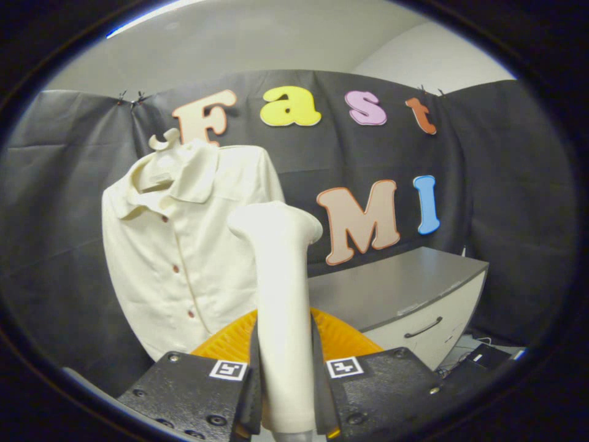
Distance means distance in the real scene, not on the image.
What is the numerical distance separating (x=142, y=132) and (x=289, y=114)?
0.589 metres

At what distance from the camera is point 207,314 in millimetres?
285

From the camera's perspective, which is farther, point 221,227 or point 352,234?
point 352,234

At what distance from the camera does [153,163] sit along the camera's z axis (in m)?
0.301

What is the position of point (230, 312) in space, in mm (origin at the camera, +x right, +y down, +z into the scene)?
(-105, 172, 289)

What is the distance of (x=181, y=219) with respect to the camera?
11.31 inches

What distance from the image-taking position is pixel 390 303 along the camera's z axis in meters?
0.353

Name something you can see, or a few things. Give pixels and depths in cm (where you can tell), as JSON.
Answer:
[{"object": "grey-topped cabinet", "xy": [400, 288], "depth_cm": 40.3}, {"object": "garment steamer", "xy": [280, 307]}, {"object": "cream shirt", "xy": [180, 245], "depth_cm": 28.6}]

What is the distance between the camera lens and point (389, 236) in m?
0.759

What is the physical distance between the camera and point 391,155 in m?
0.732

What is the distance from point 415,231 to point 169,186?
35.65 inches

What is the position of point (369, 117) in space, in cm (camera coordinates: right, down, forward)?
(31.6, -50.4, 70.3)

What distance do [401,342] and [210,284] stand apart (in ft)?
1.303

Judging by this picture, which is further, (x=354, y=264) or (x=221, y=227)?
(x=354, y=264)

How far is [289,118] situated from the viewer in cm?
65.2

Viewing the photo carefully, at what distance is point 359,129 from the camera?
27.61 inches

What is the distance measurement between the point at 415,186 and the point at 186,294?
918 mm
